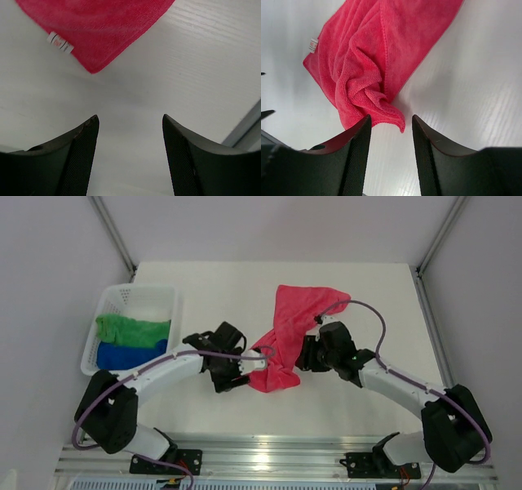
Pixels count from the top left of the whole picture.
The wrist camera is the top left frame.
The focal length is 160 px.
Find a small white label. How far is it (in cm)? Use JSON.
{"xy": [60, 43], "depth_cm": 17.0}
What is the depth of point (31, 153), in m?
0.062
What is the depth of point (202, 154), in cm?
6.8
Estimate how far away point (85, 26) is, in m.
0.158
